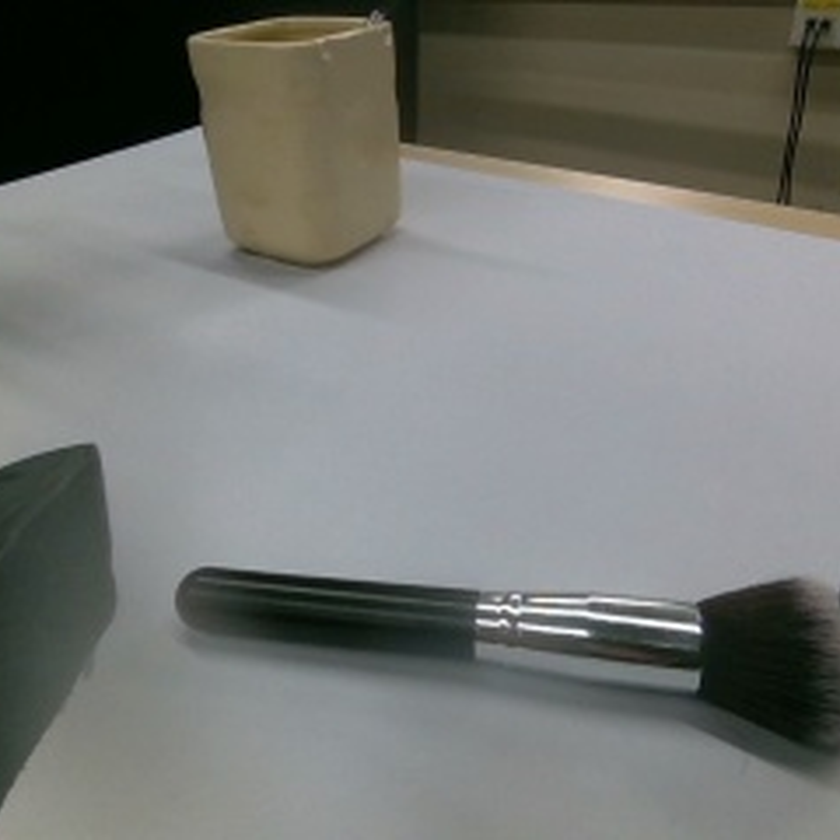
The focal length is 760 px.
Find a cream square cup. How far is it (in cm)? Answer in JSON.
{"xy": [292, 75], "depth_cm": 33.9}
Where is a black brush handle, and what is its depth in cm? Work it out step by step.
Pixel: (320, 610)
Opposite edges: (176, 599), (472, 625)
Apparent size = √((472 - 176)² + (625 - 599)²) = 297 px
True size ≈ 7.7 cm
Depth = focal length × true size / apparent size = 760 × 7.7 / 297 = 19.7 cm
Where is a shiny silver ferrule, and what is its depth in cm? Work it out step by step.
Pixel: (596, 638)
Opposite edges: (479, 624), (698, 648)
Apparent size = √((698 - 479)² + (648 - 624)²) = 220 px
True size ≈ 4.9 cm
Depth = focal length × true size / apparent size = 760 × 4.9 / 220 = 16.9 cm
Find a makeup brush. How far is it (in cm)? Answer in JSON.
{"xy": [761, 642], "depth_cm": 16.2}
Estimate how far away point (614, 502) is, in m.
0.233
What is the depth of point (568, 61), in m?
1.487
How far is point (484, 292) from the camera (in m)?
0.362
